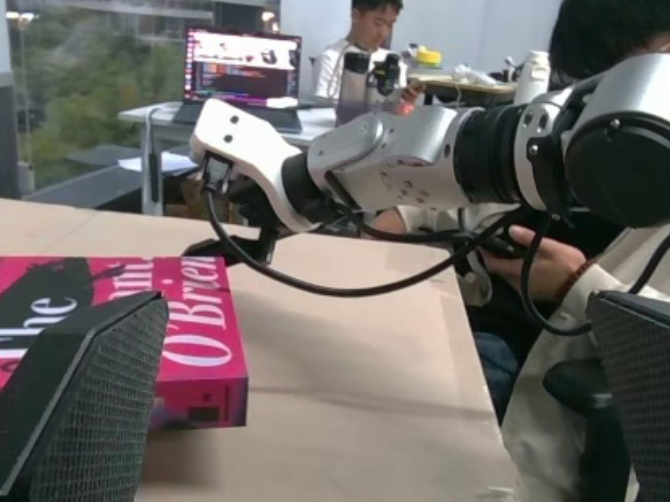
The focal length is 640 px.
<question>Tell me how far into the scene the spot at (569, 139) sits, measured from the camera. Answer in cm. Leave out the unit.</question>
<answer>30.7</answer>
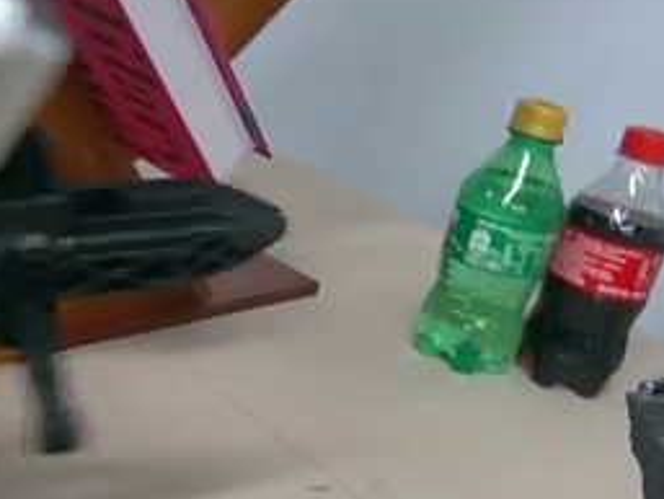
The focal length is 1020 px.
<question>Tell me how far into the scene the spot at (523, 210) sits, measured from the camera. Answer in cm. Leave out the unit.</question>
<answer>56.1</answer>
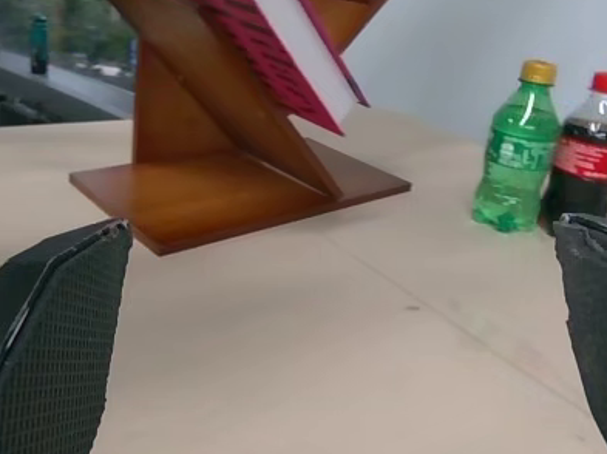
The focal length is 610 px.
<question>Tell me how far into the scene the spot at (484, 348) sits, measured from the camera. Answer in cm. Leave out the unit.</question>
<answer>39.1</answer>
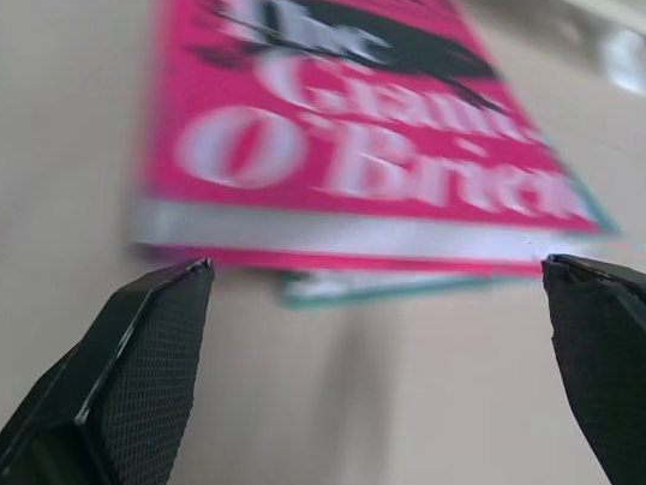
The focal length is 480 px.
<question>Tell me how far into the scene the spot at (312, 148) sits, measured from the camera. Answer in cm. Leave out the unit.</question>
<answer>15.4</answer>
